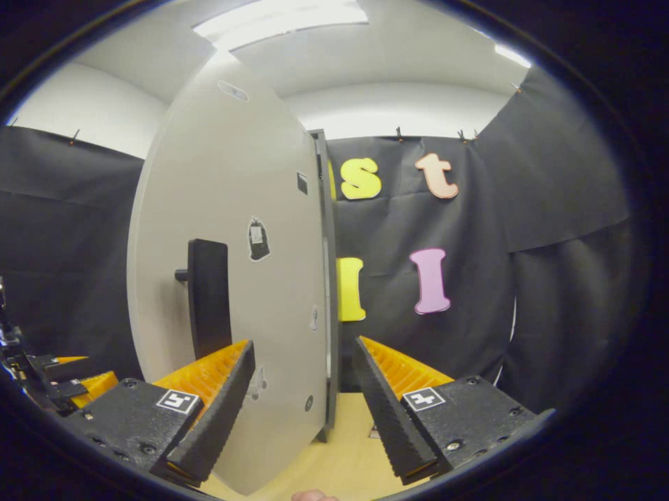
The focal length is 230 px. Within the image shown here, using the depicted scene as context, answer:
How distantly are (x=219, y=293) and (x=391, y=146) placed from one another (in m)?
1.100

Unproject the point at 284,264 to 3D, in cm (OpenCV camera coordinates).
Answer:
(-6.5, 2.1, 28.6)

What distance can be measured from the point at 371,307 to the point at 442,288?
303 mm

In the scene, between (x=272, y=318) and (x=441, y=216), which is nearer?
(x=272, y=318)

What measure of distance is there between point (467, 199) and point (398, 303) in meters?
0.592

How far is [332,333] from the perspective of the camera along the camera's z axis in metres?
0.409

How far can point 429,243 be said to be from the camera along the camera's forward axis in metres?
0.861

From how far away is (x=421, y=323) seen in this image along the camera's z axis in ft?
2.693

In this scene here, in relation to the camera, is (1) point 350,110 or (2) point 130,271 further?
(1) point 350,110

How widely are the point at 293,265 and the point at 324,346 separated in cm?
21.4

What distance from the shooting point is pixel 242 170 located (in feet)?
0.714

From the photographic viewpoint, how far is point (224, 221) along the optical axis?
186 millimetres

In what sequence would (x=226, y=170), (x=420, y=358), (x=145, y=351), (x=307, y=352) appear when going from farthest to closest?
(x=420, y=358) > (x=307, y=352) > (x=226, y=170) > (x=145, y=351)

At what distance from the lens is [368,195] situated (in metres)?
0.948

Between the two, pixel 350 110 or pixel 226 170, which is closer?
pixel 226 170

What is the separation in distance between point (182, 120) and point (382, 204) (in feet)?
2.858

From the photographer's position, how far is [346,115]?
1.048m

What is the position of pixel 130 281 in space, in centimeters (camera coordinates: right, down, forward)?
(-12.9, 2.2, 9.7)

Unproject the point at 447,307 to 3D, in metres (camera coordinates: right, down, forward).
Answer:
(0.473, 0.257, 0.807)

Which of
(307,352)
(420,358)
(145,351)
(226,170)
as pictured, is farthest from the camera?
(420,358)

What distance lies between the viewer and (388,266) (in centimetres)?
88.4

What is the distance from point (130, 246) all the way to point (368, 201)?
0.921 m

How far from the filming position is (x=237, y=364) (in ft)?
0.355
